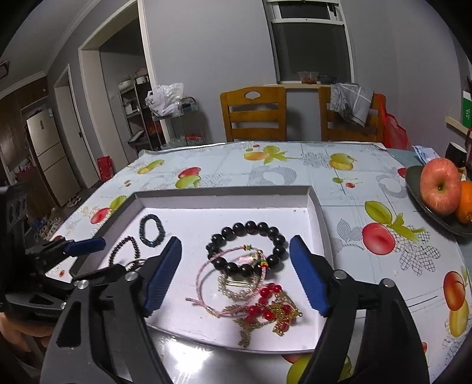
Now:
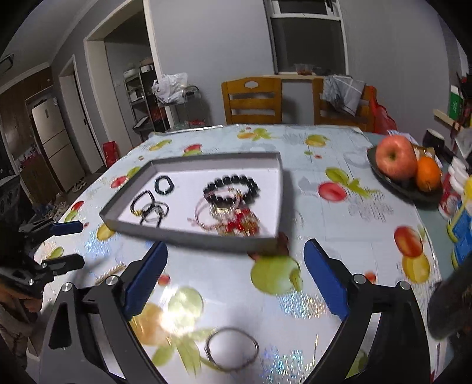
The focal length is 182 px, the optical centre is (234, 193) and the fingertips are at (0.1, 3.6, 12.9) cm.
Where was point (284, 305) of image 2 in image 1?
out of view
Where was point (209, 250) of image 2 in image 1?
[222, 349]
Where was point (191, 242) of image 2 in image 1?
[196, 342]
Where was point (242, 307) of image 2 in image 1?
out of view
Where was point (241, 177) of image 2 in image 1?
[259, 224]
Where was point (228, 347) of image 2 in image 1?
out of view
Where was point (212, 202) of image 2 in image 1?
[222, 270]
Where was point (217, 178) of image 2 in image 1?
[225, 227]
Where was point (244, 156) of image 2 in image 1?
[261, 193]
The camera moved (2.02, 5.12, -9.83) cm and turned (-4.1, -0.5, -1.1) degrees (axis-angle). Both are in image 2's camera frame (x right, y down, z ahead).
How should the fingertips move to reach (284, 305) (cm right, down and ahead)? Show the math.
In image 1: out of view, so can't triangulate
Estimated depth ≈ 15.0 cm
Right of the camera ≈ 5.0 cm
Down from the camera ≈ 11.0 cm
Offset = (right, down, depth) − fingertips = (5.0, 11.0, 15.0) − (0.1, 3.6, 12.9) = (4.9, 7.4, 2.1) cm
Between the fingers? no
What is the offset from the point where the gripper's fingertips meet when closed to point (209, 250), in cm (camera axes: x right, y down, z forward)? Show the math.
In image 1: (222, 349)
Lens distortion: too large to triangulate
Estimated depth ≈ 22.0 cm
Right of the camera ≈ -3.2 cm
Down from the camera ≈ 7.2 cm
Offset = (right, down, depth) − fingertips = (-3.2, 7.2, 22.0) − (0.1, 3.6, 12.9) = (-3.3, 3.6, 9.1) cm
Between the fingers? no
